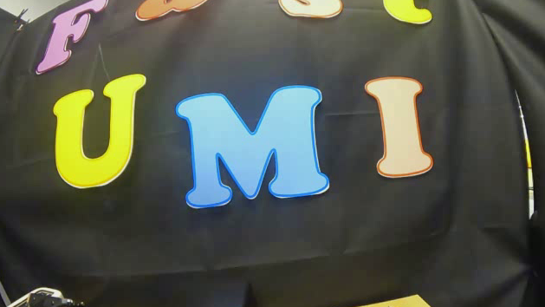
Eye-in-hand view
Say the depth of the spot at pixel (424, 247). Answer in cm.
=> around 58.1 centimetres
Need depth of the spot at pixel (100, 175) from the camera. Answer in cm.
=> around 60.3 centimetres
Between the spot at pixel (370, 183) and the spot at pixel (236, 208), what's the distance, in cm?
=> around 31.2 centimetres
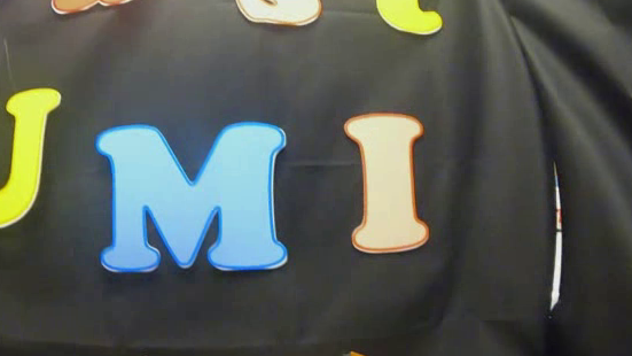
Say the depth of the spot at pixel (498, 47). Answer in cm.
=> around 73.1 centimetres
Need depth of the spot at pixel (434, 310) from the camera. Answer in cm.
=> around 66.0 centimetres
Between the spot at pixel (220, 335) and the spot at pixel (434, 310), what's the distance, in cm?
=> around 41.7 centimetres
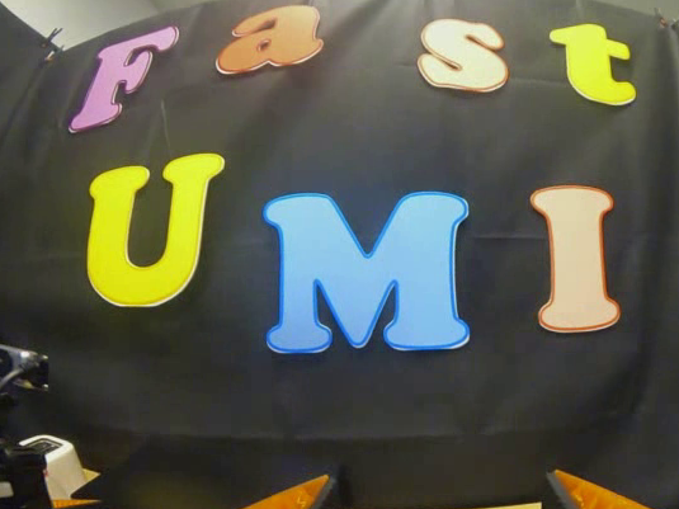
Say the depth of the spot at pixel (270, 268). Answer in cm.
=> around 66.2 centimetres
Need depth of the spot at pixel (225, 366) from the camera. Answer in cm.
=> around 64.5 centimetres
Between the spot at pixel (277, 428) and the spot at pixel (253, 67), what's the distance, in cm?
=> around 77.1 centimetres
